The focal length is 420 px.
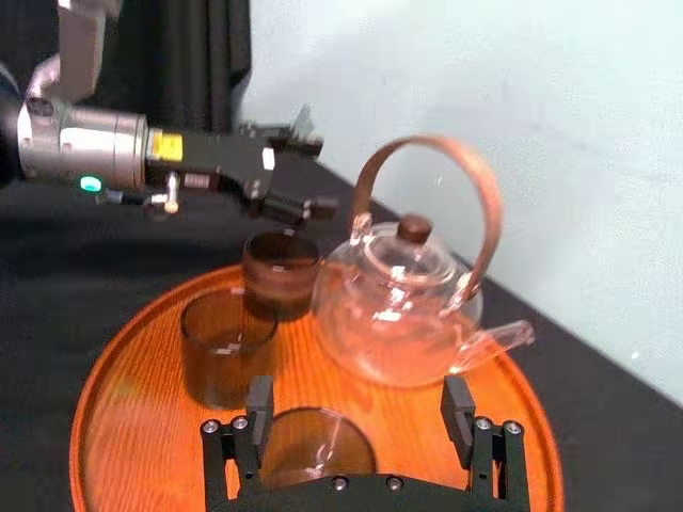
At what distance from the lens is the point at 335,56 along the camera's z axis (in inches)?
27.73

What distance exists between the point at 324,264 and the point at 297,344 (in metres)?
0.07

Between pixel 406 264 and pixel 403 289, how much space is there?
0.02 metres

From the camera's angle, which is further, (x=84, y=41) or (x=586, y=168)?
(x=586, y=168)

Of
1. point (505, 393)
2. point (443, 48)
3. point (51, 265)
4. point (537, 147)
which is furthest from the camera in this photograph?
point (443, 48)

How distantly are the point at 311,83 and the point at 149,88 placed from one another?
422 millimetres

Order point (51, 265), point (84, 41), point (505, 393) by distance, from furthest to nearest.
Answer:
point (51, 265) → point (505, 393) → point (84, 41)

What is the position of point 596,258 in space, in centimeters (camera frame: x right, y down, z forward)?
(26.4, -0.4, 43.7)

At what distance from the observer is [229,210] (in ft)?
1.80

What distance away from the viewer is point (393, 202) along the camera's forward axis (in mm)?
668

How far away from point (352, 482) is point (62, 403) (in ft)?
0.83

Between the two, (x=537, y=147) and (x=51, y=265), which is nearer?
(x=51, y=265)

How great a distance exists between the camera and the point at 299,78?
0.81m

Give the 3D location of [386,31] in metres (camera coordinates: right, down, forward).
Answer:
(0.061, -0.332, 0.598)

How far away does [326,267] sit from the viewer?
35.8cm

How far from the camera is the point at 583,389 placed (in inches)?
14.72

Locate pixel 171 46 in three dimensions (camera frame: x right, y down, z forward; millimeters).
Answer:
(-378, -474, 913)

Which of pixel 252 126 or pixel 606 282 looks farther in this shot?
pixel 606 282

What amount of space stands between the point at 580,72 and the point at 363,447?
40.2 cm

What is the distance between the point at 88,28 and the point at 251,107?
80.3 cm

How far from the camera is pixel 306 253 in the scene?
1.310 feet

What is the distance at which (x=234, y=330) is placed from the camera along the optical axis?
0.34 m

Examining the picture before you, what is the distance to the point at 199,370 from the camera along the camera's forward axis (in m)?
0.28
